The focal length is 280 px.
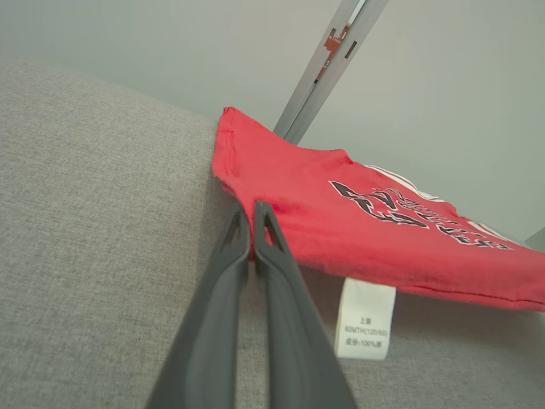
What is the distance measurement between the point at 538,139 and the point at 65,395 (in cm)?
105.3

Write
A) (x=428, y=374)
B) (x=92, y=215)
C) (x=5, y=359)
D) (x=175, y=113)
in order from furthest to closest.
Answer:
(x=175, y=113) > (x=428, y=374) > (x=92, y=215) > (x=5, y=359)

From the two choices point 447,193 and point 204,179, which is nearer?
point 204,179

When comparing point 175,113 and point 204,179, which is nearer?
point 204,179

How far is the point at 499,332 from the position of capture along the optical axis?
0.886ft

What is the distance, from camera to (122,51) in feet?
1.682

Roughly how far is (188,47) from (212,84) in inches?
3.36

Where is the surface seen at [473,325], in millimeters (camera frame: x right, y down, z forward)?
(174, 105, 256)

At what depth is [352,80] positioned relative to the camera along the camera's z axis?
24.07 inches

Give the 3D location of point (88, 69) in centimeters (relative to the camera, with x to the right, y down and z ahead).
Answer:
(-38.0, -28.3, 52.1)

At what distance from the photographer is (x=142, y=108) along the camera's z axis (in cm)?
27.2

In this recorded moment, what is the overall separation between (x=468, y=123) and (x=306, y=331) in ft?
2.734

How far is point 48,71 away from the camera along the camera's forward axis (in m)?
0.251

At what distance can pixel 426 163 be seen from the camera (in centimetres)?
77.7

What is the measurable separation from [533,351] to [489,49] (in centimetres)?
60.3

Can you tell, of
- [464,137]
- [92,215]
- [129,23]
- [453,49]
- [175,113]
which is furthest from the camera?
[464,137]

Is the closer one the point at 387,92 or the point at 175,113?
the point at 175,113

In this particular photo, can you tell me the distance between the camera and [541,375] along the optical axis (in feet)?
0.842

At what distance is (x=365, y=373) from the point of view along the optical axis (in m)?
0.171

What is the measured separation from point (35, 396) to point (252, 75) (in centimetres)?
60.0

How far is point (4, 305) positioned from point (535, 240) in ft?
4.627

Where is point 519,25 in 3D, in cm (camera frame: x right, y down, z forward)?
(50.2, -36.3, 57.1)

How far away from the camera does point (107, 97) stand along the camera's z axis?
25.7 cm
